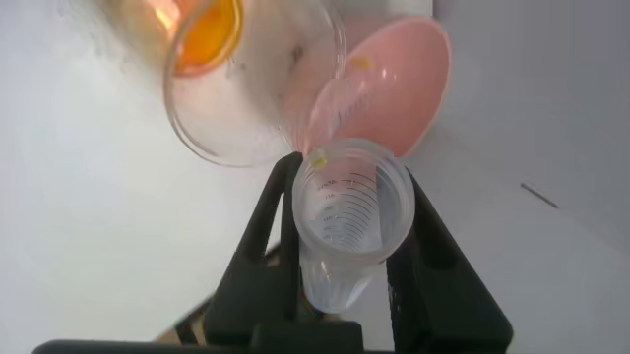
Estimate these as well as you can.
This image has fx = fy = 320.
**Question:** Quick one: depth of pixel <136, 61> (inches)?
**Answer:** about 7.5 in

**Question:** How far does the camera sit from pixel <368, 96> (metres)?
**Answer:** about 0.310 m

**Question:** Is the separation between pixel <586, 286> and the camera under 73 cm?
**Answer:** yep

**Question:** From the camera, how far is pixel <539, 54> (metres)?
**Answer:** about 0.263 m

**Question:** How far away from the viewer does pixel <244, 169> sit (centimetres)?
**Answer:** about 29.7 cm

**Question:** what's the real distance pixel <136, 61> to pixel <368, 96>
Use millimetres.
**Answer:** about 200 mm

